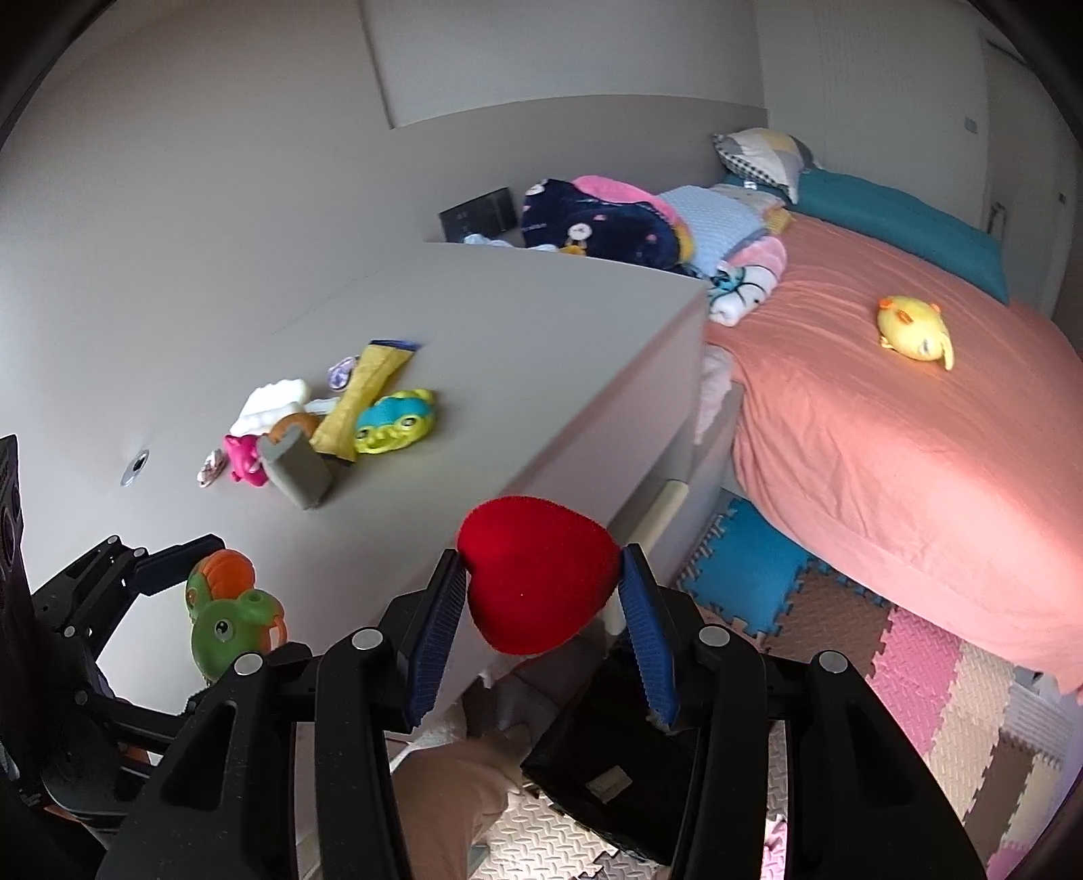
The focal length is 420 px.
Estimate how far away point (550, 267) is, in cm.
44.3
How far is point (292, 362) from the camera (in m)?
0.411
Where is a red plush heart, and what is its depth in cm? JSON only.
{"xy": [538, 583], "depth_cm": 10.6}
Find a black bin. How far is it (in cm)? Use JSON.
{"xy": [609, 764], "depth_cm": 63.7}
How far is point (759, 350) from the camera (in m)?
0.704
